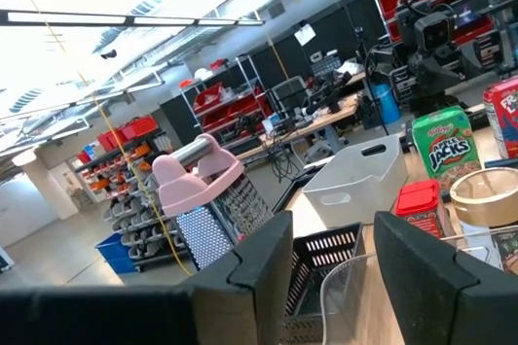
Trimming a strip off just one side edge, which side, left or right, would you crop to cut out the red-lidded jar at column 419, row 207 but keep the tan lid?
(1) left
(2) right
1

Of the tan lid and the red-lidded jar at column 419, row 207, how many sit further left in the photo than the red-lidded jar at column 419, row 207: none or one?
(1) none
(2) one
1

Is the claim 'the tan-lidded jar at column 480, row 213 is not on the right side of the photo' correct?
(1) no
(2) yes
1

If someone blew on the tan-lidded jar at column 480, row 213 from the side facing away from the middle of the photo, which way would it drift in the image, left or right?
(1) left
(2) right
1

